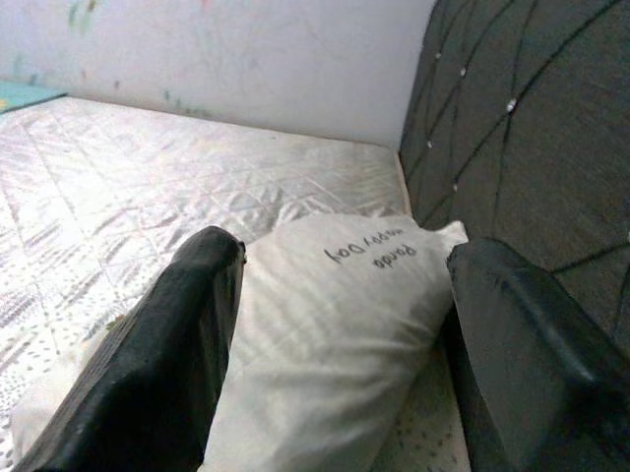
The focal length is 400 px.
Between pixel (337, 145) and the pillow located at (335, 294), the object deeper in the scene is pixel (337, 145).
Of pixel (229, 221) and the headboard located at (532, 138), the one farther from the camera is pixel (229, 221).
Of pixel (288, 326) and pixel (134, 165), the more remote from the camera is pixel (134, 165).
